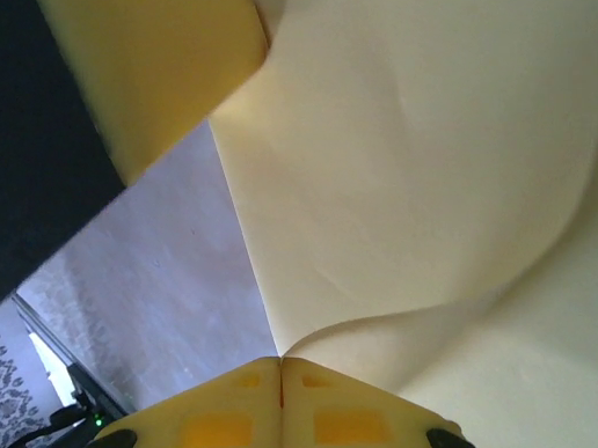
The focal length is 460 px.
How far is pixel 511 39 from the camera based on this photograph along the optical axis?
2.80 inches

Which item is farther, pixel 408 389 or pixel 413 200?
pixel 408 389

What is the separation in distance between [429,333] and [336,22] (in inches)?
2.89

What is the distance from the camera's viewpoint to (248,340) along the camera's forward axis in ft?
0.580

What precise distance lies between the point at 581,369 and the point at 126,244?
19.5 cm

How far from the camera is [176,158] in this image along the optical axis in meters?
0.156

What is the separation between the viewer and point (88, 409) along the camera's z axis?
444 millimetres

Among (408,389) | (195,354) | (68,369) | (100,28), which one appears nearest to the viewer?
(100,28)

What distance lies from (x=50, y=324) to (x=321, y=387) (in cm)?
49.9

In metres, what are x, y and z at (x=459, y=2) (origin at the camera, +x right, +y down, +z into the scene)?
(0.026, -0.036, 0.074)

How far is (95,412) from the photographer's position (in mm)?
427

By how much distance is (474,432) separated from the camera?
115mm

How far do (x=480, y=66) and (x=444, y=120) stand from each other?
1.2 cm

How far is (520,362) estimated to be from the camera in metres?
0.097

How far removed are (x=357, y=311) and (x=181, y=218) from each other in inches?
3.16

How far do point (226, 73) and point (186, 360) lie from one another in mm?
187

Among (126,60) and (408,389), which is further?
(408,389)

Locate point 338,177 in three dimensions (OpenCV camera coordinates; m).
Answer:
(0.009, -0.011, 0.108)

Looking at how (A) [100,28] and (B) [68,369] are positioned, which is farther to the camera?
(B) [68,369]

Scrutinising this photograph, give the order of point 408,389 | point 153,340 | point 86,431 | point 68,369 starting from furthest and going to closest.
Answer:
point 68,369 > point 86,431 > point 153,340 > point 408,389

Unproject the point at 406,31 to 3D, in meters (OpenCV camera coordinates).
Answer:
(0.019, -0.035, 0.082)

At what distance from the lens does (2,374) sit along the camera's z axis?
63.4 centimetres

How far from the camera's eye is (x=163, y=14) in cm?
7.1
